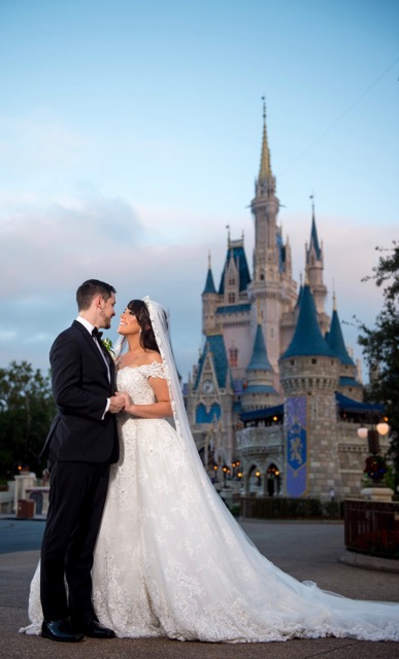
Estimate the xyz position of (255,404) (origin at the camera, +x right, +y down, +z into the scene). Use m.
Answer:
(5.15, 6.92, 71.69)

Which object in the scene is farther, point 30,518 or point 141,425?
point 30,518

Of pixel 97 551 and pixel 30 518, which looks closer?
pixel 97 551

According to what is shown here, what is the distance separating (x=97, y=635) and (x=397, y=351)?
16164 mm

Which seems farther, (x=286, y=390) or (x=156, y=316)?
(x=286, y=390)

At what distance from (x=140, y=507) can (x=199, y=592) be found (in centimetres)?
60

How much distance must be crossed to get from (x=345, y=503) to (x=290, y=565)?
6.96 ft

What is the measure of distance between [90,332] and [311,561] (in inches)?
250

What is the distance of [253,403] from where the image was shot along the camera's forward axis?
71750 millimetres

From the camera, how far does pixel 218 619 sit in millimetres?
4152

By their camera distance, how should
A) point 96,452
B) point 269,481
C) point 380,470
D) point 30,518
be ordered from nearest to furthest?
point 96,452 → point 380,470 → point 30,518 → point 269,481

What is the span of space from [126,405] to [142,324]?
72 centimetres

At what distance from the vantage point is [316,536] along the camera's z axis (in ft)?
55.5

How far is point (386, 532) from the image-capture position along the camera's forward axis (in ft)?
30.2

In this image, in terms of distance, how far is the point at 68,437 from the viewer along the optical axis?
4.18m

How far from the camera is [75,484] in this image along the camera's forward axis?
4148mm

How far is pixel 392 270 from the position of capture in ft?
63.2

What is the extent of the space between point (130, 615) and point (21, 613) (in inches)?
34.8

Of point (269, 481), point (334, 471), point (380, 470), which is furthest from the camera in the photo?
point (269, 481)

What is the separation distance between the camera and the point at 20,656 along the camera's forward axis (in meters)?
3.52

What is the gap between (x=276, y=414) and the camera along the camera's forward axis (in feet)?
174

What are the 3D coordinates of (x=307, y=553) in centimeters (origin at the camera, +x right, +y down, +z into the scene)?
(158, 328, 1133)

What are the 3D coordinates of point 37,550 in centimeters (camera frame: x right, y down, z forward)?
(-231, 315, 1105)
